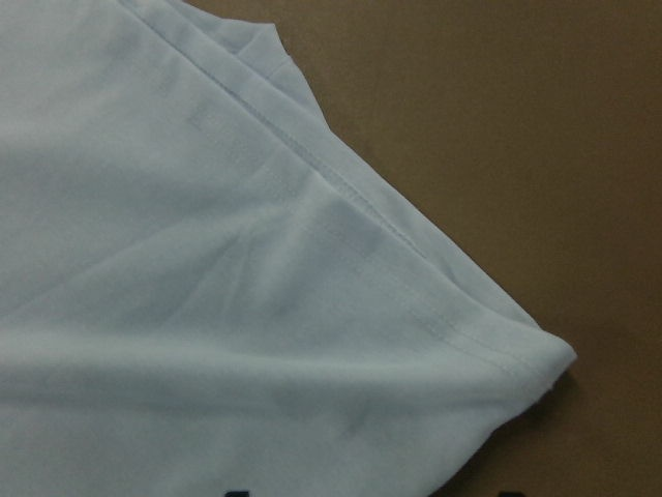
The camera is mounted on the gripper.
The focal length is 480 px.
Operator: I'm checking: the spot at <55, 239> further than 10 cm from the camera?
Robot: yes
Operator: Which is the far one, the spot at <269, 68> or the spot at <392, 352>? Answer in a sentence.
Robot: The spot at <269, 68> is more distant.
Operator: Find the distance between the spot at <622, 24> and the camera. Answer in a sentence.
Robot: Its depth is about 19.7 cm.
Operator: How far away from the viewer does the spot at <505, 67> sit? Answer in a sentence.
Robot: I'd say 20.0 cm.
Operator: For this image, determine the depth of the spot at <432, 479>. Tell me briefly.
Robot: 17.2 cm from the camera.
